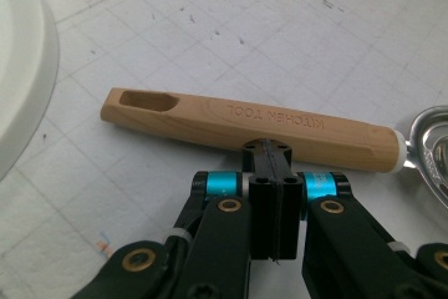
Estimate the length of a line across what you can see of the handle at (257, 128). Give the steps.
Actual span ≈ 12.5 cm
Edges: (104, 103), (406, 153)
Span in the image = √((406 - 104)² + (153 - 103)²) = 306 px
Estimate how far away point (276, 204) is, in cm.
7.3
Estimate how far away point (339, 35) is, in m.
0.166
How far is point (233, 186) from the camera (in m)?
0.077
